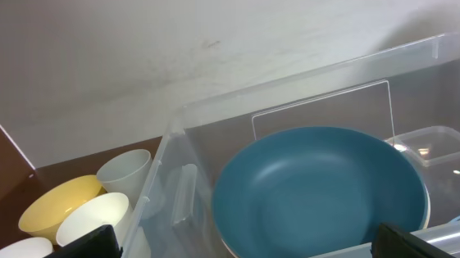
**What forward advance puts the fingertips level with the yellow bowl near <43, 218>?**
around 9.4 in

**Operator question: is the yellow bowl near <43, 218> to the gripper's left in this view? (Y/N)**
Y

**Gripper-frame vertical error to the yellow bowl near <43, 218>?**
8.1 in down

